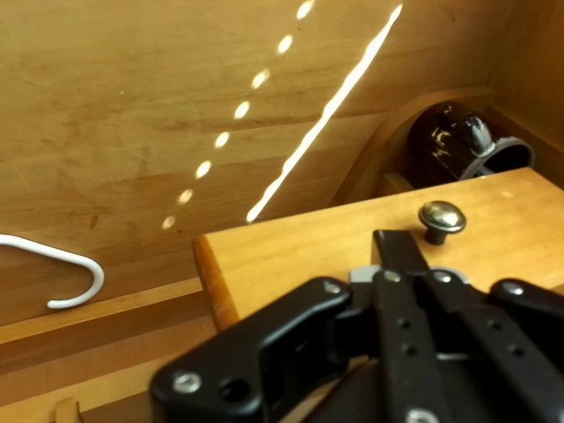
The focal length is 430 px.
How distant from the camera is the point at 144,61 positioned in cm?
29.0

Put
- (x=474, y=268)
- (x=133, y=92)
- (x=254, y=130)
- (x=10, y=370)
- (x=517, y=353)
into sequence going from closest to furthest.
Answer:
(x=517, y=353)
(x=474, y=268)
(x=133, y=92)
(x=254, y=130)
(x=10, y=370)

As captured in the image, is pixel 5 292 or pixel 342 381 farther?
pixel 5 292

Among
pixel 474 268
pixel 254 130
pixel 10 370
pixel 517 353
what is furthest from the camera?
pixel 10 370

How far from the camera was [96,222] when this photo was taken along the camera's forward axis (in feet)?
1.158

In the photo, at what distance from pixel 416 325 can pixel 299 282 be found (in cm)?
7.9

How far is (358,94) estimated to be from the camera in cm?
36.8

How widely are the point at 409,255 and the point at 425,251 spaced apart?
5.0 cm

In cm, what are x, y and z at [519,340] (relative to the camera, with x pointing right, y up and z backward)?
(5.0, -2.7, -8.9)

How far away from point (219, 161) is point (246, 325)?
0.268 meters

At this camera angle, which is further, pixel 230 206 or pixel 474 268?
pixel 230 206

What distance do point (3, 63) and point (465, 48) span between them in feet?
1.150

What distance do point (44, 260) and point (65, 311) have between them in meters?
0.064

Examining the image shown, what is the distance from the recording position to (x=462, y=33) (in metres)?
0.367

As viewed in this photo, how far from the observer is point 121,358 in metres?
0.415

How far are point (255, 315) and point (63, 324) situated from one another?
344 millimetres

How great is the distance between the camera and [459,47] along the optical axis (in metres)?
0.374

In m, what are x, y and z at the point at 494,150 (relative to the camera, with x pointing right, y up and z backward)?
(0.163, 0.047, -0.319)

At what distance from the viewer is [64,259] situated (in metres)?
0.360

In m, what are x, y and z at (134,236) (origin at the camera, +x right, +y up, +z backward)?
(-0.125, -0.021, -0.376)

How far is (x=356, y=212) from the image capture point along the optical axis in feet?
0.681

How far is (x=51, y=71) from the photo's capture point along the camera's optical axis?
274mm

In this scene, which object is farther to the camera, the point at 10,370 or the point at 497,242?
the point at 10,370
